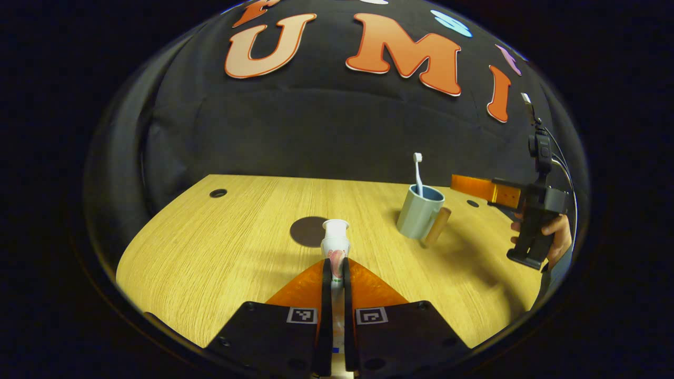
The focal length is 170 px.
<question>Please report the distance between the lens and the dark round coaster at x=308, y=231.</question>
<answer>Depth: 336 mm.</answer>
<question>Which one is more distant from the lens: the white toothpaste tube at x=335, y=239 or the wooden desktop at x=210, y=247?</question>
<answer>It's the wooden desktop.</answer>
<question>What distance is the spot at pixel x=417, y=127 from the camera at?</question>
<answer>Maybe 456 mm.</answer>
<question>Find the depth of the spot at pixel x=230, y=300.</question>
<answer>It's roughly 165 mm from the lens.</answer>
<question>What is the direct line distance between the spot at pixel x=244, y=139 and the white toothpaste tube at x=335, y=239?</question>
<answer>~493 mm</answer>
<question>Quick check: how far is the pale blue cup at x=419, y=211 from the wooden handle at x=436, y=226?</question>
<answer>They're about 50 mm apart.</answer>
